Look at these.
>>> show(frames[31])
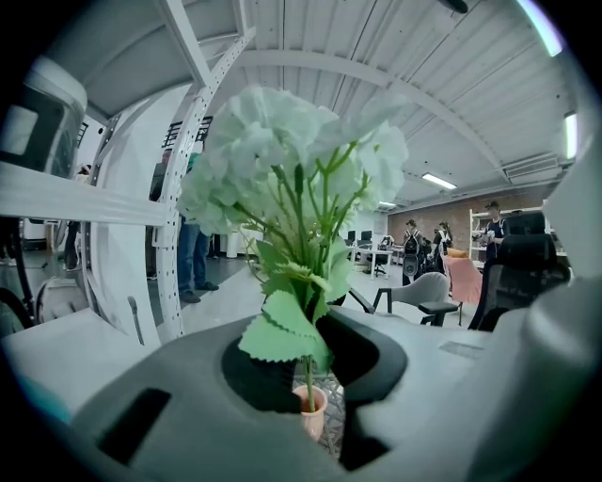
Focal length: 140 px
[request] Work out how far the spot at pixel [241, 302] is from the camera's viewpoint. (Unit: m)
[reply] Roughly 1.76 metres.
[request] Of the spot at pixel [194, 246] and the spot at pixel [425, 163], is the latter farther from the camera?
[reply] Yes.
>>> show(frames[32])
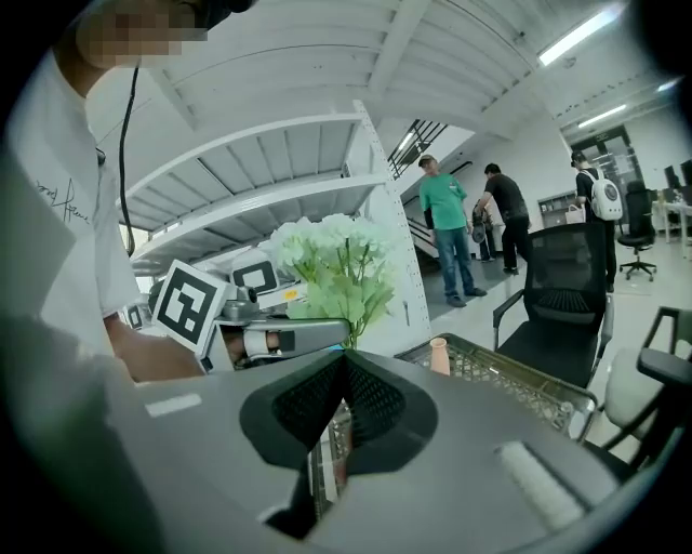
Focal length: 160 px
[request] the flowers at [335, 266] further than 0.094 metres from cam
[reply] Yes.
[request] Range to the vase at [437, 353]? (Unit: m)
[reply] Roughly 0.42 metres.
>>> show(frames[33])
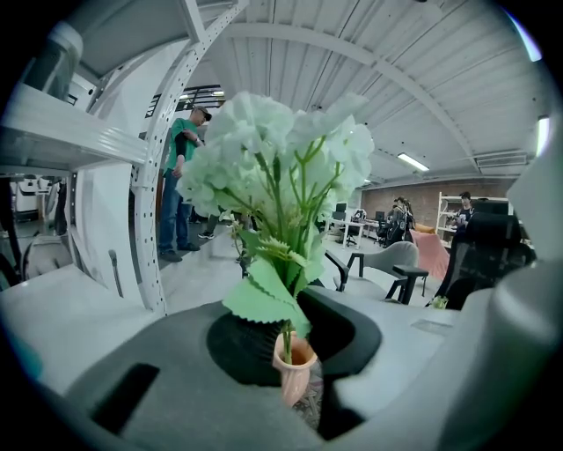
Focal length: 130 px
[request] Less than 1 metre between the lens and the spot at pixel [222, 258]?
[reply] No.
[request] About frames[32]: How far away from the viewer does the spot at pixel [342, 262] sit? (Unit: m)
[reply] Roughly 0.17 metres.
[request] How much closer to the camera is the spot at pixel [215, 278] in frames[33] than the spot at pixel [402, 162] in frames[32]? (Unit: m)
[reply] 2.65 metres.
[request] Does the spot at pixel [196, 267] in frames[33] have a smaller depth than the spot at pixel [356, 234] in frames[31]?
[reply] Yes.
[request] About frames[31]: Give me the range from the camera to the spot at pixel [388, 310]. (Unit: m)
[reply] Roughly 1.00 metres.
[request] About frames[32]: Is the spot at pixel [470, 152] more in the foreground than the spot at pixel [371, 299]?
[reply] No.
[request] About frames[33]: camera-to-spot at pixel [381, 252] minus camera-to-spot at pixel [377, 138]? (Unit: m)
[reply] Roughly -1.55 metres.
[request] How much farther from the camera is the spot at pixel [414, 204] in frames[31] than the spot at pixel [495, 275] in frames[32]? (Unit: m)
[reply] 2.56 metres.
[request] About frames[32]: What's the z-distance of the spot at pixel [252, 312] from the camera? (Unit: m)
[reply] Roughly 0.15 metres.
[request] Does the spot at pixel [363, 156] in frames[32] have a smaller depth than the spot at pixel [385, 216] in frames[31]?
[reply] Yes.
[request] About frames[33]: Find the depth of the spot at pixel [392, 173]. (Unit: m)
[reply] Roughly 4.14 metres.
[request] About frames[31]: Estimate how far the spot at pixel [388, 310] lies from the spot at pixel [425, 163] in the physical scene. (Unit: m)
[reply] Roughly 3.55 metres.
